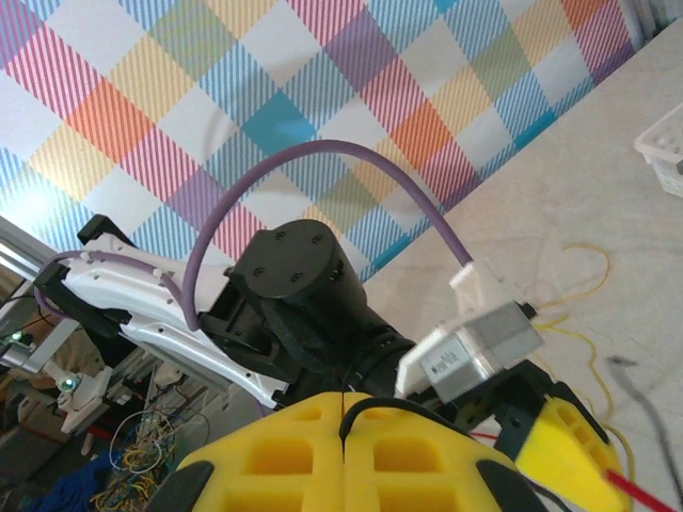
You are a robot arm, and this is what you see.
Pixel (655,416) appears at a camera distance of 14.1 inches.
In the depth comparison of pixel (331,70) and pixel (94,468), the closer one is pixel (331,70).
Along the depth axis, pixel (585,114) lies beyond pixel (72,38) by 4.3 inches.
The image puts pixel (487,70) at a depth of 27.7 inches.
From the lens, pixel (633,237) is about 18.8 inches away.
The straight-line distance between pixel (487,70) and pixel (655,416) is 22.4 inches.
